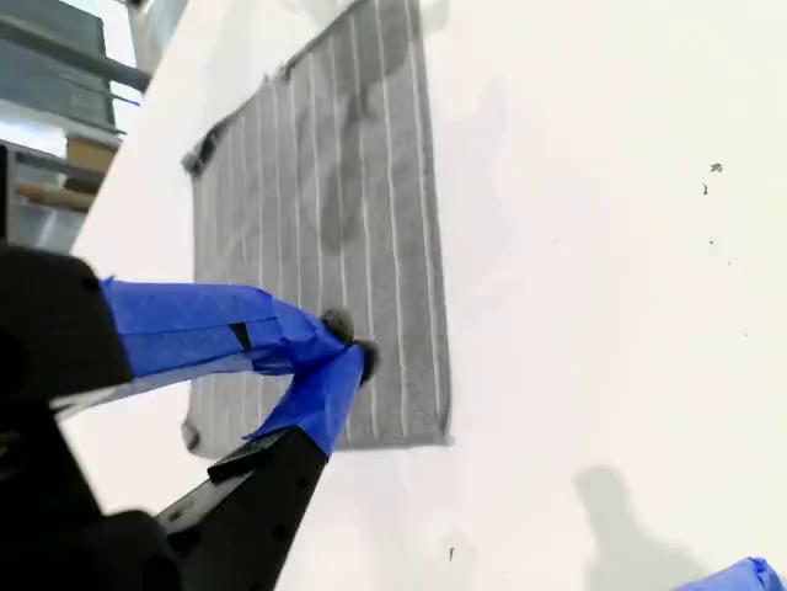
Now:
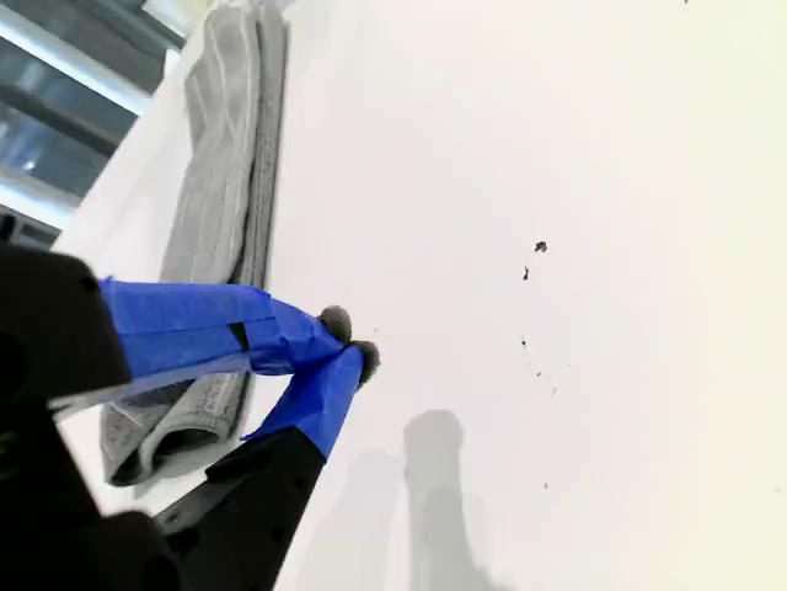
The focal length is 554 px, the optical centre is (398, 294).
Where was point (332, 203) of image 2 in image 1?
[486, 143]
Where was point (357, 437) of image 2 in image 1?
[565, 335]
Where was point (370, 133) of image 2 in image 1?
[514, 75]
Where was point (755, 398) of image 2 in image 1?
out of view
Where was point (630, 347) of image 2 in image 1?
out of view
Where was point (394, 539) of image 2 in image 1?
[619, 402]
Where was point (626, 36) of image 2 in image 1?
out of view
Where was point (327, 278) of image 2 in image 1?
[500, 211]
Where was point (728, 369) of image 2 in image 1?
out of view
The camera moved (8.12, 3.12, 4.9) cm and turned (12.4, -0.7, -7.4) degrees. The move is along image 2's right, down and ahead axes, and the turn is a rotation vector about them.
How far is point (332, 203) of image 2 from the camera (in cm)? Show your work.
Same point in image 1: (486, 143)
Lens distortion: small
Corrected for the turn = (486, 143) rotated by (-12.4, 0.7, 7.4) degrees = (501, 278)
Shift in x = 501 - 332 = 169 px
Pixels from centre = 501 - 398 = 103 px
Depth = (focal length · move right - pixels from centre · move ahead) / shift = (554 · 8.12 - 103 · 4.9) / 169 = (4498.48 - 504.7) / 169 = 3993.78 / 169 = 23.6 cm
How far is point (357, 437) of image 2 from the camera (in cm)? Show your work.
Same point in image 1: (565, 335)
Lens distortion: small
Corrected for the turn = (565, 335) rotated by (-12.4, 0.7, 7.4) degrees = (565, 483)
Shift in x = 565 - 357 = 208 px
Pixels from centre = 565 - 398 = 167 px
Depth = (focal length · move right - pixels from centre · move ahead) / shift = (554 · 8.12 - 167 · 4.9) / 208 = (4498.48 - 818.3) / 208 = 3680.18 / 208 = 17.7 cm
